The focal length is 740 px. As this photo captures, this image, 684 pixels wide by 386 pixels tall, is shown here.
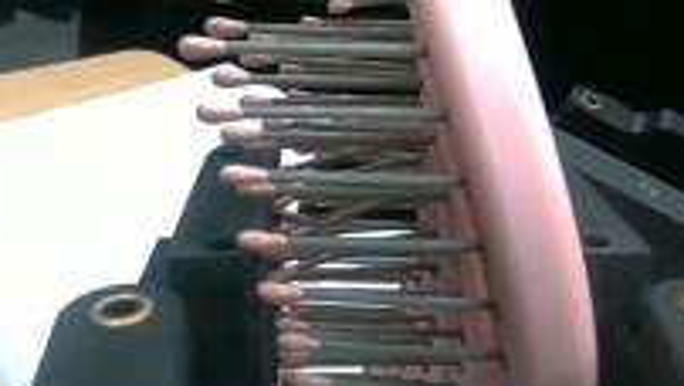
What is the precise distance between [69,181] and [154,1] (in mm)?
1138

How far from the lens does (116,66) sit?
642mm

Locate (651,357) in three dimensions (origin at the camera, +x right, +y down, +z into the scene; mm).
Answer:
(31, 16, 72)

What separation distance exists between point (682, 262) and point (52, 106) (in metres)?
0.490

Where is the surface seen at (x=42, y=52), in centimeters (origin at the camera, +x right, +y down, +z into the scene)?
(-92.4, -43.0, 228.9)

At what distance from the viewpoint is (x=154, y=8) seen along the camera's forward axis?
4.932ft

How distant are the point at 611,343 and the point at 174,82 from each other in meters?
0.556

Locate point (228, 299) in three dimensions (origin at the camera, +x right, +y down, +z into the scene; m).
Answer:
(-0.013, 0.012, 0.082)

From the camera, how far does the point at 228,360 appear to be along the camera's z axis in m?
0.083

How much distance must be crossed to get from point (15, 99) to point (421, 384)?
525mm

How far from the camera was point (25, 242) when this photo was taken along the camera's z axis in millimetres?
386

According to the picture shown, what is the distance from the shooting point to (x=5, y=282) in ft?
1.166

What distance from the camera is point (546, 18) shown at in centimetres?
118.7

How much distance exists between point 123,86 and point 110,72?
0.027m

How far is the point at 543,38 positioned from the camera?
119.7 cm

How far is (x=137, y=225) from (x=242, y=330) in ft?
1.174

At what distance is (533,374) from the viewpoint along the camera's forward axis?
7.2 cm

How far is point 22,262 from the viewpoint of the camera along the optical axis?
0.372m
